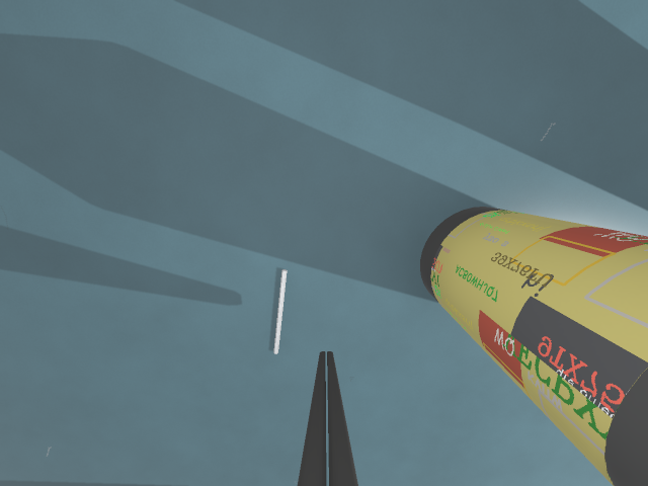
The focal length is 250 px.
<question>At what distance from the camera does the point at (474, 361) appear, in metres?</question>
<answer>roughly 0.170 m</answer>
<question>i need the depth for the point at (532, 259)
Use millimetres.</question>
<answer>roughly 82 mm</answer>
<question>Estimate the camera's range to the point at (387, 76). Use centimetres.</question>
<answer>roughly 12.2 cm</answer>
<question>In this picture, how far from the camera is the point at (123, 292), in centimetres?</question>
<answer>roughly 14.8 cm</answer>
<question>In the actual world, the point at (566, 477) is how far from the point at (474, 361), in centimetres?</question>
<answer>roughly 15.3 cm</answer>
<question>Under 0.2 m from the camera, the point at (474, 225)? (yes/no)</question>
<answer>yes</answer>
